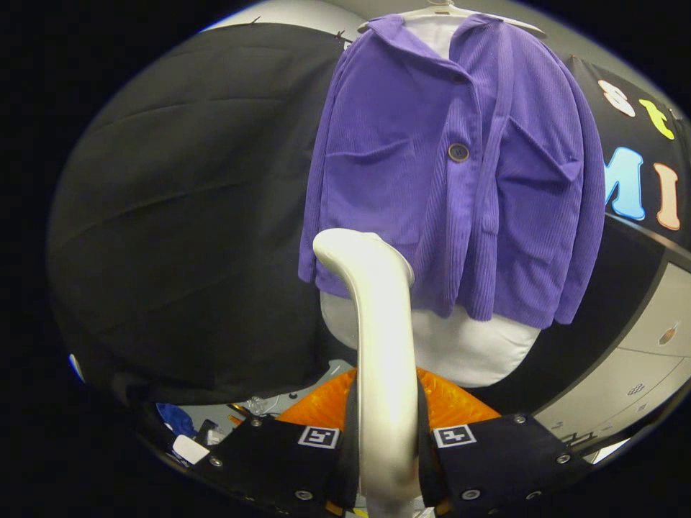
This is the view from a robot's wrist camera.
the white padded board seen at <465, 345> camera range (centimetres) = 22.7
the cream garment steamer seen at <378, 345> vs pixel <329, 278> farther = pixel <329, 278>
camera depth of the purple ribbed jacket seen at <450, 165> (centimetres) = 19.7
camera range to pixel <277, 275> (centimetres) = 92.2
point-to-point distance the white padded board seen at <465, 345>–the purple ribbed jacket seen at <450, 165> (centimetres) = 22.6
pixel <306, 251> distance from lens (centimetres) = 39.1
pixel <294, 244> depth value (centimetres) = 92.6
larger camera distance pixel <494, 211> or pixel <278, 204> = pixel <278, 204>
